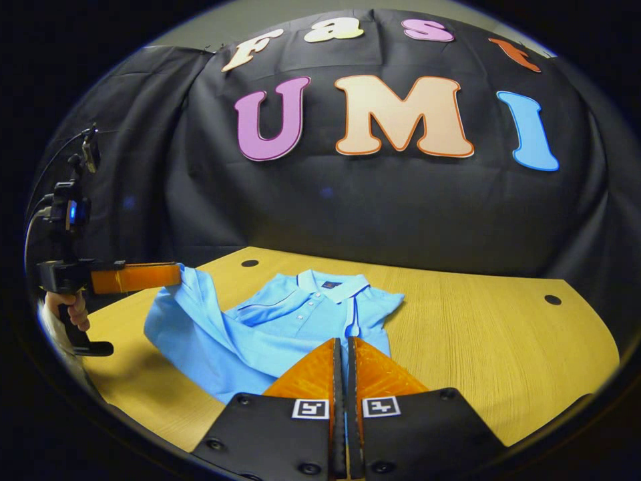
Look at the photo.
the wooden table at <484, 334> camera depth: 24.3 cm.
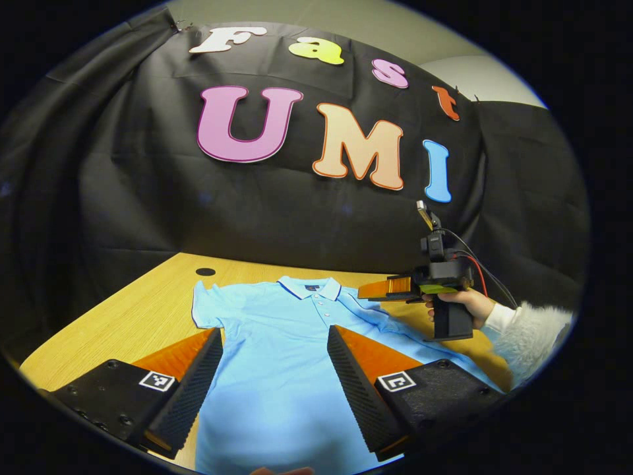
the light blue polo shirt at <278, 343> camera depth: 26.9 cm.
